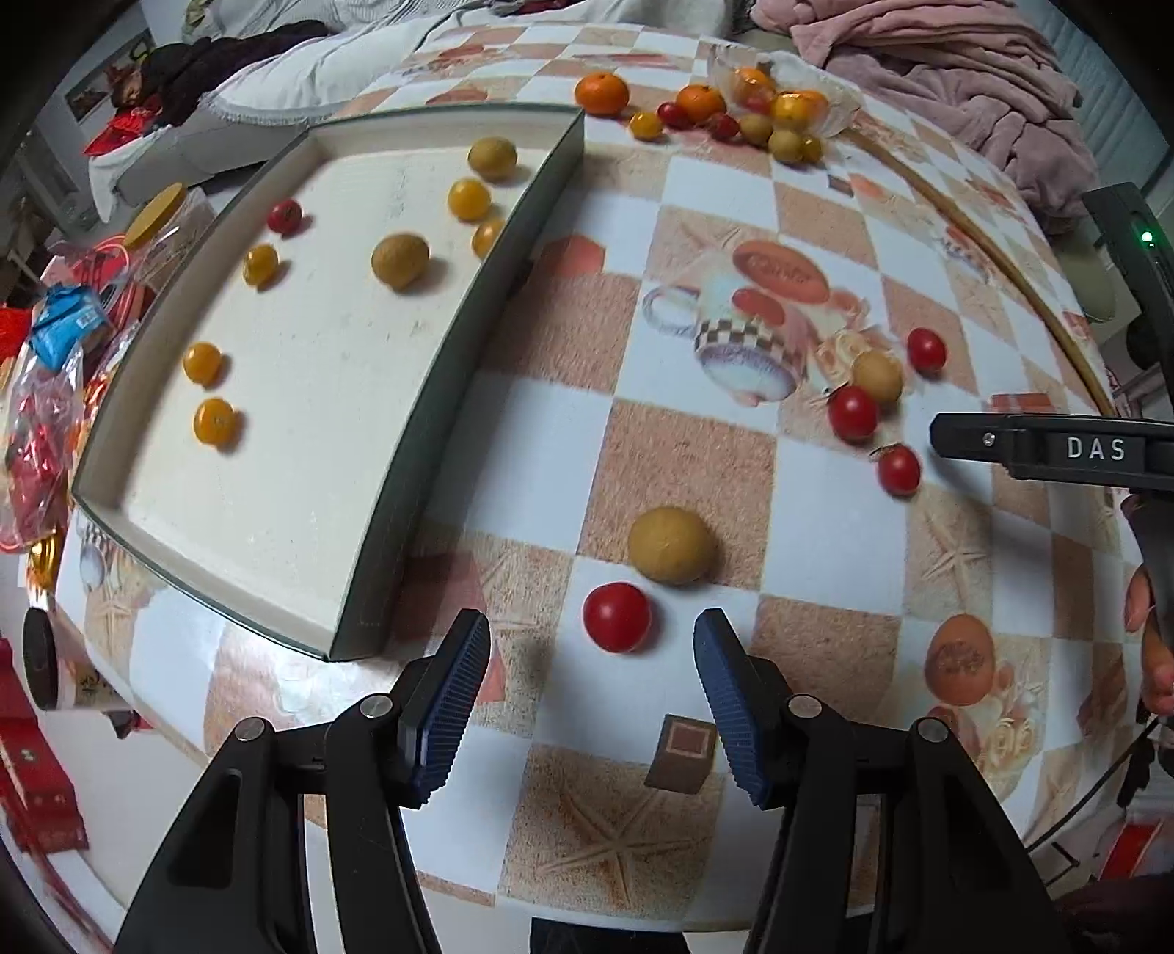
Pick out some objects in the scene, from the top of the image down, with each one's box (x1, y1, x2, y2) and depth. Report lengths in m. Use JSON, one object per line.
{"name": "white shallow box", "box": [73, 103, 583, 660], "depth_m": 0.155}
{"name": "red cherry tomato", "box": [707, 112, 740, 142], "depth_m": 0.215}
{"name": "brown round fruit", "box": [768, 129, 802, 164], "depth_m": 0.208}
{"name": "brown round fruit", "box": [467, 136, 517, 182], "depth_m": 0.182}
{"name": "red cherry tomato", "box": [267, 199, 303, 236], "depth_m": 0.178}
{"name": "brown round fruit", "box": [471, 218, 505, 259], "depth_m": 0.167}
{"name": "brown round fruit", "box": [371, 233, 430, 291], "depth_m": 0.159}
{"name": "red cherry tomato", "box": [907, 327, 947, 375], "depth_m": 0.166}
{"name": "brown round fruit", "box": [851, 349, 903, 405], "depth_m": 0.153}
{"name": "red cherry tomato", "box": [828, 385, 878, 443], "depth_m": 0.151}
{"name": "red cherry tomato", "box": [878, 444, 922, 497], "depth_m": 0.148}
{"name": "brown round fruit", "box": [627, 506, 718, 585], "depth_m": 0.133}
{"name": "red cherry tomato", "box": [583, 582, 652, 652], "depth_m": 0.128}

